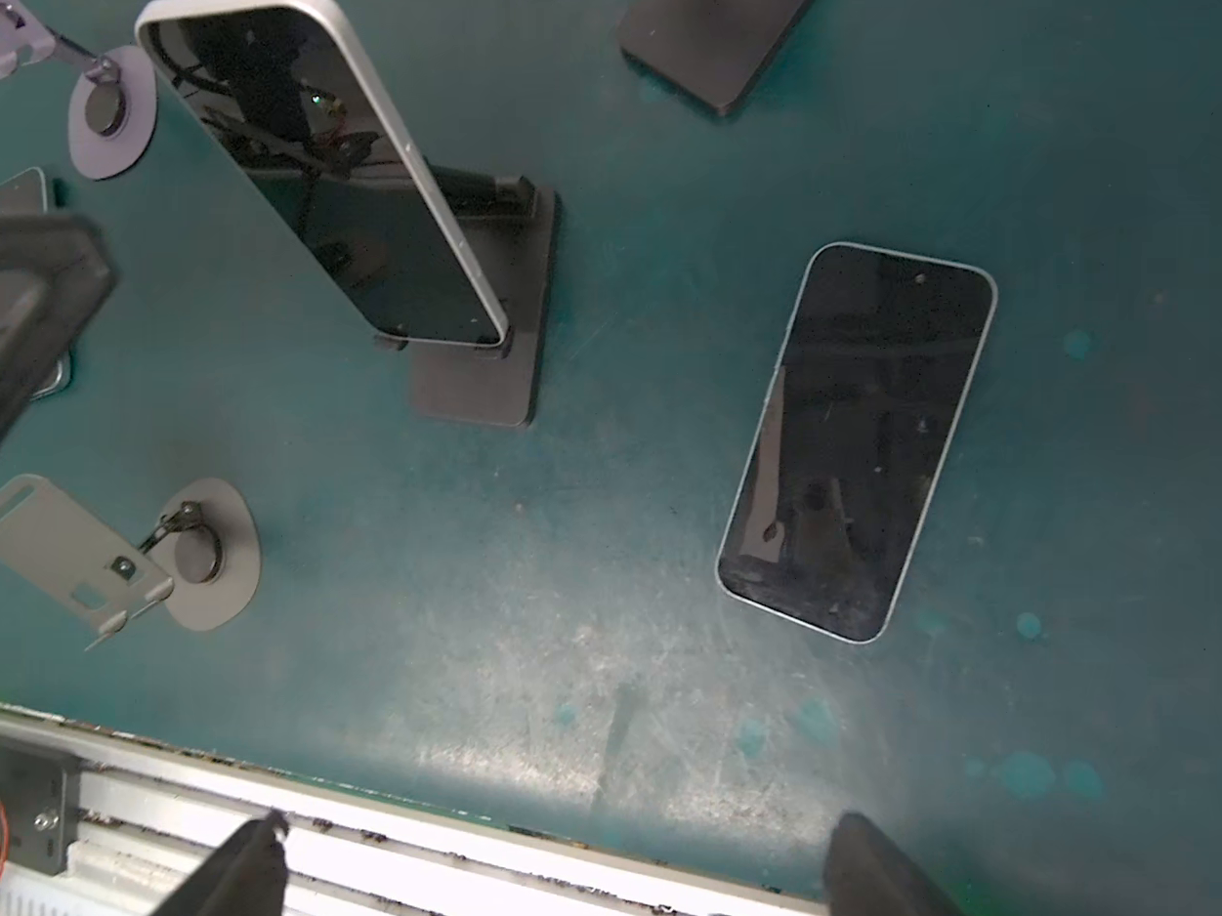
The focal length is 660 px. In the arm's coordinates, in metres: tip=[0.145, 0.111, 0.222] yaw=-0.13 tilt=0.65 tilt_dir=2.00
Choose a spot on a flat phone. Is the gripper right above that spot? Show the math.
Flat phone: at (857, 442)
Spot straight below the gripper: (726, 634)
Error right in the image ≈ 0.055 m
Error up in the image ≈ 0.077 m
Image right, in the arm's axes = (cos(yaw), sin(yaw)) = (cos(-0.13), sin(-0.13)) = (0.992, -0.130)
Image up, in the arm's axes = (-sin(yaw), cos(yaw)) = (0.130, 0.992)
Move = error right × image right + error up × image up = 0.055 × (0.992, -0.130) + 0.077 × (0.130, 0.992) = (0.065, 0.069) m
Goal = tip + move = (0.145, 0.111) + (0.065, 0.069) = (0.210, 0.180) m
Length of the move = √(0.065² + 0.069²) = 0.095 m
Lined up (within 0.02 m)? 0.095 ≥ 0.02, so no
